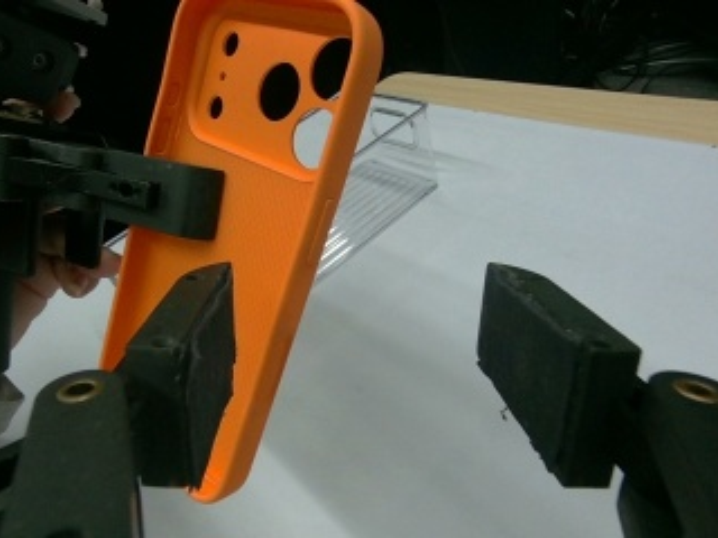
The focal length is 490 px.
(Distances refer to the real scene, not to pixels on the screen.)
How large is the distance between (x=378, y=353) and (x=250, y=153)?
0.602 ft

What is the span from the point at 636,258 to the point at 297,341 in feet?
0.706

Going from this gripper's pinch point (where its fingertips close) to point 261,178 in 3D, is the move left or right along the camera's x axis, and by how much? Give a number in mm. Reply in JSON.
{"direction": "left", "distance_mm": 28}

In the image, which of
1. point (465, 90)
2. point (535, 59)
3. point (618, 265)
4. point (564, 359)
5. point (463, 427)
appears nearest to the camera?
point (564, 359)

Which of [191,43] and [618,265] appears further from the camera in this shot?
[618,265]

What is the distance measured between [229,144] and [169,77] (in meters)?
0.035

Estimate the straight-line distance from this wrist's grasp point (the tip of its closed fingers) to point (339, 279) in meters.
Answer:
0.248

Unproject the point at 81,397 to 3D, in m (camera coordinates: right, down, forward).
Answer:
(-0.036, 0.017, 0.061)

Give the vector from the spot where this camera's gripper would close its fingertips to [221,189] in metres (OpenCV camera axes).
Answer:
(-0.043, -0.032, 0.040)

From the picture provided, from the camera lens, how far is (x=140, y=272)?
171mm

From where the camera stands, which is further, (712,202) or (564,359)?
(712,202)

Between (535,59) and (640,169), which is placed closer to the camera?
(640,169)

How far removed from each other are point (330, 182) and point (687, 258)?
262 millimetres

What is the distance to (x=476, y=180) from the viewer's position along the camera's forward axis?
0.406m

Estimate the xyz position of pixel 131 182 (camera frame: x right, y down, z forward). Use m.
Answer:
(-0.072, -0.027, 0.147)

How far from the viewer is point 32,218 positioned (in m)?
0.162

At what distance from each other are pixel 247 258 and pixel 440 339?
0.177 meters

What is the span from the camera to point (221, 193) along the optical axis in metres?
0.153

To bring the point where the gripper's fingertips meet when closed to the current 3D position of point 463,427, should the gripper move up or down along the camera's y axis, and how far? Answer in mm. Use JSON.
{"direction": "down", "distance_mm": 75}

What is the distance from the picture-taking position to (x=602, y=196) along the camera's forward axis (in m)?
0.355

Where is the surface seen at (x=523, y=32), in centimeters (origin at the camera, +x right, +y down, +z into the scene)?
(49.5, -71.7, 151.5)

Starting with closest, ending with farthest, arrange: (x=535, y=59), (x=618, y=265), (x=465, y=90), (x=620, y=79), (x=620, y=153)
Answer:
(x=618, y=265)
(x=620, y=153)
(x=465, y=90)
(x=535, y=59)
(x=620, y=79)

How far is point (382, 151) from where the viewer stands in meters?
0.476

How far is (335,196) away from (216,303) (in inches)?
2.19

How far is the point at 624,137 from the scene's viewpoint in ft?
1.301

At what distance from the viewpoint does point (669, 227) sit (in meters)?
0.318

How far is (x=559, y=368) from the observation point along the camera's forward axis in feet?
0.251
